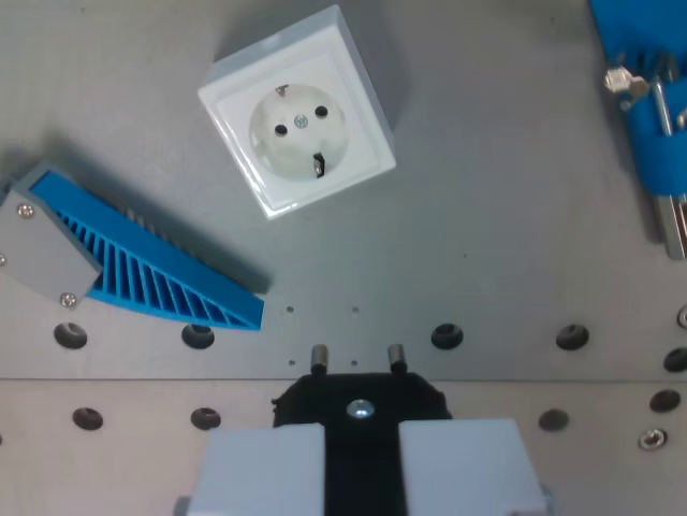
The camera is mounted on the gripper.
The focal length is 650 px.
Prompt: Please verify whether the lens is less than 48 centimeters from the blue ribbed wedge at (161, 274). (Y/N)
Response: Y

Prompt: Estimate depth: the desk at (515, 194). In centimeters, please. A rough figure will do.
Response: Estimated at 33 centimeters.

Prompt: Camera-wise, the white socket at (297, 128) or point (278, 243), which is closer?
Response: The white socket at (297, 128).

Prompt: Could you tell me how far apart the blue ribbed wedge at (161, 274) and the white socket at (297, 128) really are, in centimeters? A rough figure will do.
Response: approx 10 centimeters

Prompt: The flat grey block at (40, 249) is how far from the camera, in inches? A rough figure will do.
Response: The camera is 11 inches from the flat grey block at (40, 249).

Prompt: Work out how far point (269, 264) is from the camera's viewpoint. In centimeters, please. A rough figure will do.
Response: Somewhere near 34 centimeters.

